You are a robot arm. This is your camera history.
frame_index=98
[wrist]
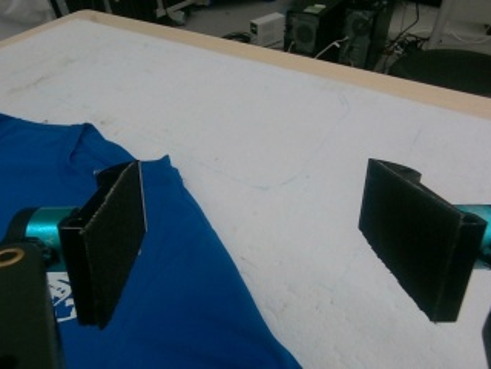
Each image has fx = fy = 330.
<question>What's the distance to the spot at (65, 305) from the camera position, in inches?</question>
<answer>8.4 inches</answer>
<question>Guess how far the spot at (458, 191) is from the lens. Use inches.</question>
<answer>10.9 inches</answer>
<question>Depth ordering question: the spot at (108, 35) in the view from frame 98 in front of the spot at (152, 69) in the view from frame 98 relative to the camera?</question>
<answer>No</answer>
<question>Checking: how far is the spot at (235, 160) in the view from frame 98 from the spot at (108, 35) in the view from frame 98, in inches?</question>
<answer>16.6 inches</answer>
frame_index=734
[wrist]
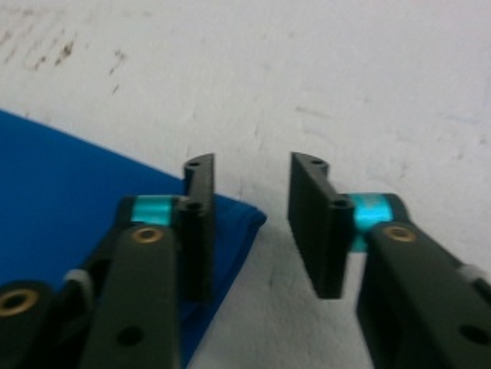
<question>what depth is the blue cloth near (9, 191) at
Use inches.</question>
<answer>5.0 inches</answer>
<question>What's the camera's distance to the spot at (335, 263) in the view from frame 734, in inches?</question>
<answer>3.1 inches</answer>
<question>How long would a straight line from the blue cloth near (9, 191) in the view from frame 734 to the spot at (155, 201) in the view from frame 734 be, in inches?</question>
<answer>3.4 inches</answer>
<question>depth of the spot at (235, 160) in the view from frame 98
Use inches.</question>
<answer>12.4 inches</answer>
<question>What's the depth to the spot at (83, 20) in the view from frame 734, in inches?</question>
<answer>6.9 inches</answer>
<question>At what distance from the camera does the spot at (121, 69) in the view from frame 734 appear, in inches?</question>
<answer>6.2 inches</answer>
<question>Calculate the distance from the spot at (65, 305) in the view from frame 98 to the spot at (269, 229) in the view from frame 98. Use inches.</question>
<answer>6.0 inches</answer>
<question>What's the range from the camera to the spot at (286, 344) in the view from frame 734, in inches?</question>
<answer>3.9 inches</answer>
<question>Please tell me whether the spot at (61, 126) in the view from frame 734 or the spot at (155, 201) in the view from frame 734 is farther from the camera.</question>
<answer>The spot at (61, 126) in the view from frame 734</answer>
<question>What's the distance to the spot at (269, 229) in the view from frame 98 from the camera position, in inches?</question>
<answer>10.1 inches</answer>
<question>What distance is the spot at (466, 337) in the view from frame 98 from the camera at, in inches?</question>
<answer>7.9 inches</answer>
